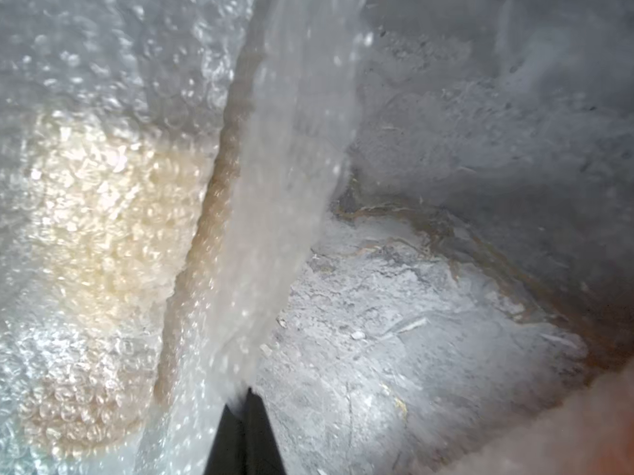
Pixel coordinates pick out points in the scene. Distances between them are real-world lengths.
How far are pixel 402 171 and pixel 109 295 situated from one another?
0.460ft

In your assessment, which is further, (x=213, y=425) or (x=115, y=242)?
(x=213, y=425)

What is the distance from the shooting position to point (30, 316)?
0.122m

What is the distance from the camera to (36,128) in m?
0.091

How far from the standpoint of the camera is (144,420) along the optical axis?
0.160 meters

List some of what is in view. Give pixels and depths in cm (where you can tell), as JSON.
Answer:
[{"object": "yellow glass", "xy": [104, 232]}, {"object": "orange tube", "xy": [601, 438], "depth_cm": 13.4}]

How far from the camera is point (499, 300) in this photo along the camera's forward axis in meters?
0.142

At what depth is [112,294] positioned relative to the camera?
0.132 metres

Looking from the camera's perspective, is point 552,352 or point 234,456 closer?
point 234,456

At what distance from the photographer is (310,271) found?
6.54 inches

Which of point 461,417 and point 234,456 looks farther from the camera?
point 461,417

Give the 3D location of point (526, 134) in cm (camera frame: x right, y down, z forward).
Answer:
(7.4, -3.5, 13.4)

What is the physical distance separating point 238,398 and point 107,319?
0.296 feet

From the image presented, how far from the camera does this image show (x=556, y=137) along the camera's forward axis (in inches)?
5.19

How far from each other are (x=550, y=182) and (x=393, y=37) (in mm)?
79

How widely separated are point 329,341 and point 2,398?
0.162 meters

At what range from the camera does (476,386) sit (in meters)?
0.147

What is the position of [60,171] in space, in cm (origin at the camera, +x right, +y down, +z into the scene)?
(-9.1, -2.2, 9.9)
